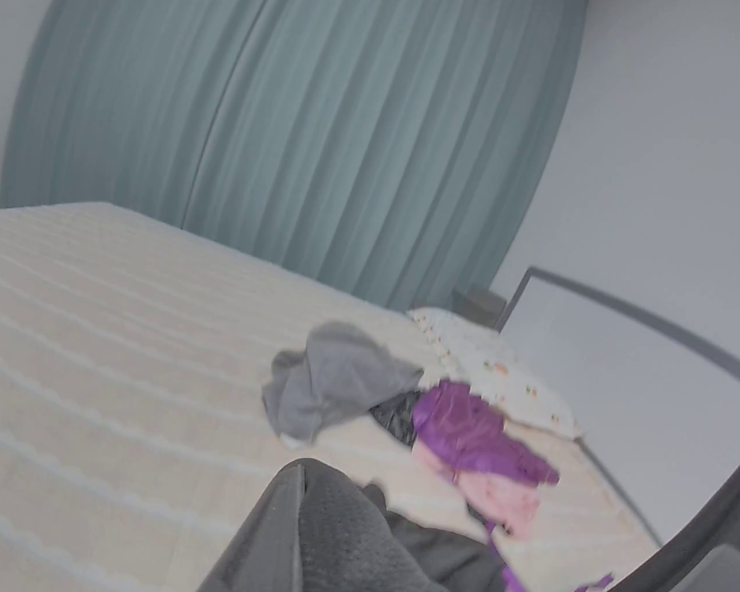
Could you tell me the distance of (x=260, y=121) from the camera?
130.0 cm

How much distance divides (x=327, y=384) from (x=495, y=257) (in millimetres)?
1549

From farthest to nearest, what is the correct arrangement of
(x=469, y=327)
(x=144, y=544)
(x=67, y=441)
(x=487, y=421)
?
(x=469, y=327), (x=487, y=421), (x=67, y=441), (x=144, y=544)

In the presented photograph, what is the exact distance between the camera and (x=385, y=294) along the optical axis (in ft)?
5.363

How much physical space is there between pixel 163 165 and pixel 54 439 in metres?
1.586

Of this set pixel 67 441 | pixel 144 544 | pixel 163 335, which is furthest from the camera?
pixel 163 335

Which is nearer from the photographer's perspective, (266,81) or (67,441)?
(67,441)

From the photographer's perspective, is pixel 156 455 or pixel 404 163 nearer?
pixel 156 455

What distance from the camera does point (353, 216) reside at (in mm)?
1503

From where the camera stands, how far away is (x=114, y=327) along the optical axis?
357 millimetres

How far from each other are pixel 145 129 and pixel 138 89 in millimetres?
242

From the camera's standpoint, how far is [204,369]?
38.9 centimetres

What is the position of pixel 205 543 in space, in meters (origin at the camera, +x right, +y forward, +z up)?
(-0.131, 0.177, -0.211)

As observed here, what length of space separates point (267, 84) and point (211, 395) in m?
1.515

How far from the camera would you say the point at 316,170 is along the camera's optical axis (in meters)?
1.410

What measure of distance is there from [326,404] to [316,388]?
2.7 cm

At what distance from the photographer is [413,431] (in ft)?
1.524

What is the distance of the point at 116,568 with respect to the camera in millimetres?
114

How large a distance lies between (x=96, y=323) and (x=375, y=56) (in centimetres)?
162.2

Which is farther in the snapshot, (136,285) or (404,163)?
(404,163)

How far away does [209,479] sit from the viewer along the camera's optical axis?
0.237m

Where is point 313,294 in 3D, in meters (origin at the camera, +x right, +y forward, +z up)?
(-0.198, 1.041, 0.006)

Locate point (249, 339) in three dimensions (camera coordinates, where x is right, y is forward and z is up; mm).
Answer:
(-229, 537, -82)
